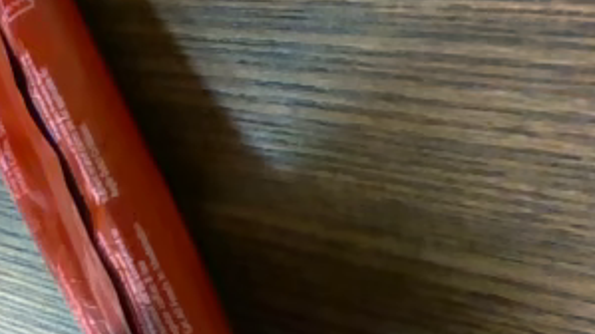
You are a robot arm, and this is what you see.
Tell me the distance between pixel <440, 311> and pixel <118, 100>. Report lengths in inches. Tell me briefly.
Somewhere around 2.0 inches.
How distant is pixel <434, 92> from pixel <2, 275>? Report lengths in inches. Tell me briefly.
Around 3.6 inches, point to point.
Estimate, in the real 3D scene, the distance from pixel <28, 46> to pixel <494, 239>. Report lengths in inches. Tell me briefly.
roughly 2.5 inches
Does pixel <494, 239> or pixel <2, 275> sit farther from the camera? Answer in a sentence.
Pixel <2, 275> is the more distant one.
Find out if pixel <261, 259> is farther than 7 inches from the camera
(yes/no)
No.
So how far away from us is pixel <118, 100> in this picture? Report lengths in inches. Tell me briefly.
Close to 3.4 inches.
